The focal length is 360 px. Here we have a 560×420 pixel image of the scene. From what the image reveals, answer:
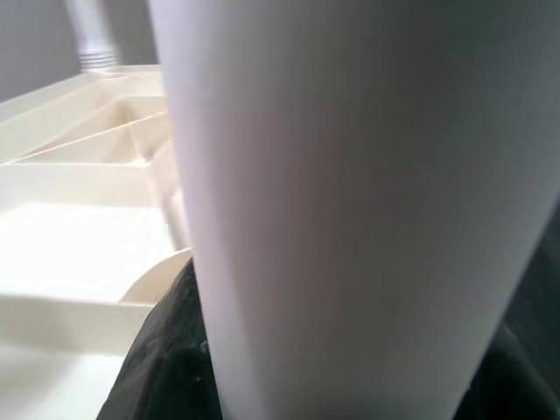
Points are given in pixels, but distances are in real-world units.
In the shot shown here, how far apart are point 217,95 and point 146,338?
0.138ft

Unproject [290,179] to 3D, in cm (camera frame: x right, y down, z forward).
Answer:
(0.1, -0.3, 4.7)

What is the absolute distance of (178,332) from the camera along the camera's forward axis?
0.197 feet

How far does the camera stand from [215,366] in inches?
2.42

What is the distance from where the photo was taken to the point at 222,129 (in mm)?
48

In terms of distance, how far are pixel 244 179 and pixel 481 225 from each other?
0.03 meters

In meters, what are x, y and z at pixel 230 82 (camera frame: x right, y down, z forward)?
(-0.006, -0.016, 0.045)

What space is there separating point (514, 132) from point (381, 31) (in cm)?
2.1

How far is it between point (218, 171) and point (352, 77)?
22mm

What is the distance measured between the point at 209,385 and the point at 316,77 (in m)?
0.05

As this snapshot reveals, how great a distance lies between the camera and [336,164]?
0.149ft

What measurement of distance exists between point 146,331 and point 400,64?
57 mm

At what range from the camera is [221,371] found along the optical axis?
6.1cm

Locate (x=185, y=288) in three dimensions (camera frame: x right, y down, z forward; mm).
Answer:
(-17, 15, 66)

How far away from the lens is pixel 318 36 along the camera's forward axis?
0.133 feet

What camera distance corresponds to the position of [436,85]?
41 mm

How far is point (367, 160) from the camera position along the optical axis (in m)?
0.04

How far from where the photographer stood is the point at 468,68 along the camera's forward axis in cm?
4.0
